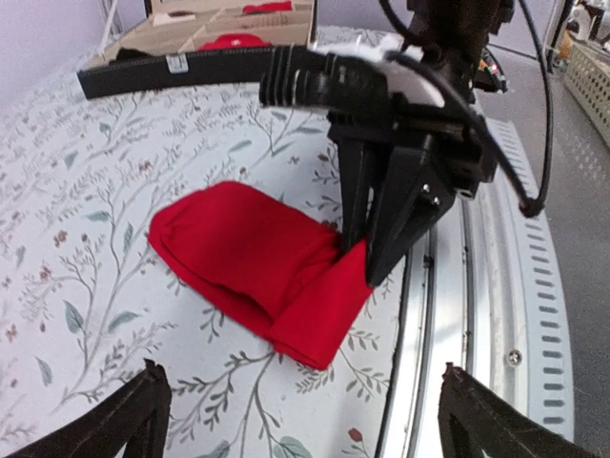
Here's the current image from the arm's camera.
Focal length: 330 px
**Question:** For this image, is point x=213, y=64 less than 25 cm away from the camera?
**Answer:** No.

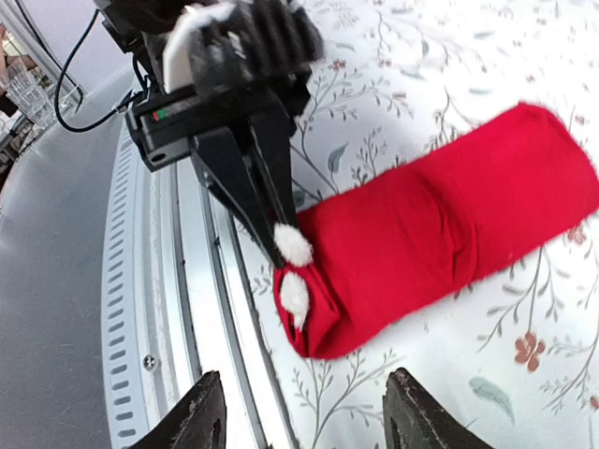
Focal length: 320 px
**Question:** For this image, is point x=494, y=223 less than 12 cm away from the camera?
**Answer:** No.

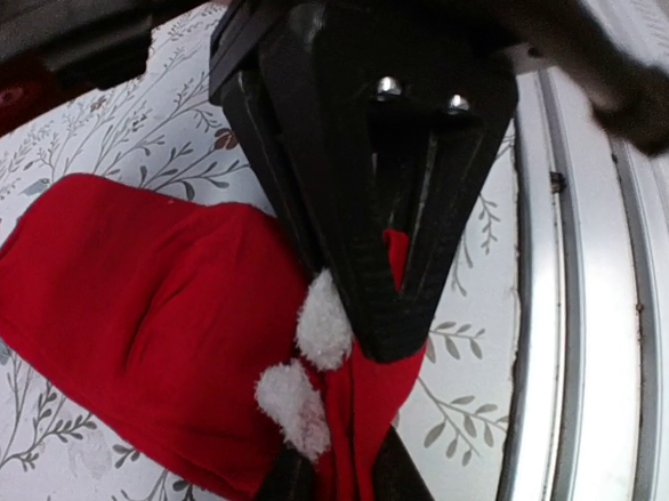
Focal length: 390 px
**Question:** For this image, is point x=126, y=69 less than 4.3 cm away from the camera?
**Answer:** No.

